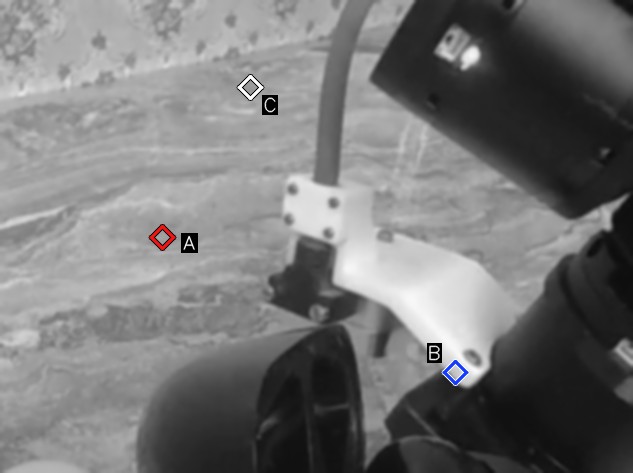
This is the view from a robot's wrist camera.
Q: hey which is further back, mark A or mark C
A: mark C
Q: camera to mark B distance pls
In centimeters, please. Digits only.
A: 22.6
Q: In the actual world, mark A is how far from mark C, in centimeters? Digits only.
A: 20.1
